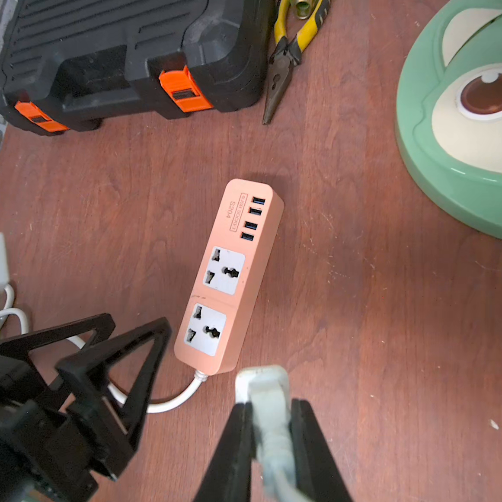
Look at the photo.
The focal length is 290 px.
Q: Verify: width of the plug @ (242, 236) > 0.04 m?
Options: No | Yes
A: Yes
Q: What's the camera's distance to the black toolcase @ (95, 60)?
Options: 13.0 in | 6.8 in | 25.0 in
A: 13.0 in
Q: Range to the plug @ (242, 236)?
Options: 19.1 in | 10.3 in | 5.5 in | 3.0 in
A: 10.3 in
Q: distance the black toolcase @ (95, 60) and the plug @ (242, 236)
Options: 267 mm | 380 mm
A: 267 mm
